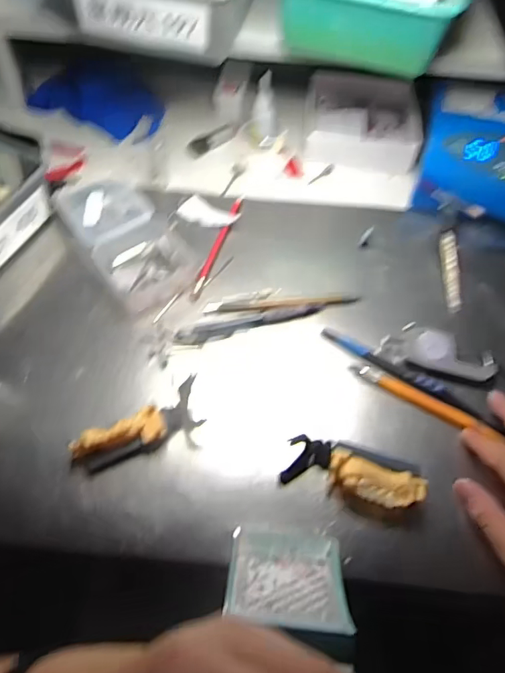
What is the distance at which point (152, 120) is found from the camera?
60.4 cm

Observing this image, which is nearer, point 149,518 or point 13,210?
point 149,518

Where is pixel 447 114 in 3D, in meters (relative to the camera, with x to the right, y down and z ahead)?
(0.203, -0.232, 0.518)

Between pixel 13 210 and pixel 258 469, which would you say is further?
pixel 13 210

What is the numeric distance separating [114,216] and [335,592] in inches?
14.86

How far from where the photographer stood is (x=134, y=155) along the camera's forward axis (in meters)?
0.580

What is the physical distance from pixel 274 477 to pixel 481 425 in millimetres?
173

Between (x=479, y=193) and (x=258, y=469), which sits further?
(x=479, y=193)

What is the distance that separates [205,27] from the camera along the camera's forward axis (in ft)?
1.347

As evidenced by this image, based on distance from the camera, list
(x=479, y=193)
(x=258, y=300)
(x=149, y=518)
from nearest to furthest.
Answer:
(x=149, y=518), (x=258, y=300), (x=479, y=193)

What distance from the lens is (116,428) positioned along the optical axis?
0.385 meters

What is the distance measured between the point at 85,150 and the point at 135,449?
0.374 meters

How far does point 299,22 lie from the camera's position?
446mm

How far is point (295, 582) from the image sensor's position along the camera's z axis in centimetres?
33.4

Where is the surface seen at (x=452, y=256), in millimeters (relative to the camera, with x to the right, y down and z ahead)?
(195, -78, 492)

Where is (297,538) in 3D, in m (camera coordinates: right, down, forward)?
(0.032, 0.146, 0.373)

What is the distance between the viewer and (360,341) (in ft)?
1.549

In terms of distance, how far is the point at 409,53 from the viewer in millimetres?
431

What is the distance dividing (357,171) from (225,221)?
0.184m

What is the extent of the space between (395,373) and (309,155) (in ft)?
0.919

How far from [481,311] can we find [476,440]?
0.438 ft

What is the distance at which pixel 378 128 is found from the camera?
605mm

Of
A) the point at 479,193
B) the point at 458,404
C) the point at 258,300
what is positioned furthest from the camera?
the point at 479,193
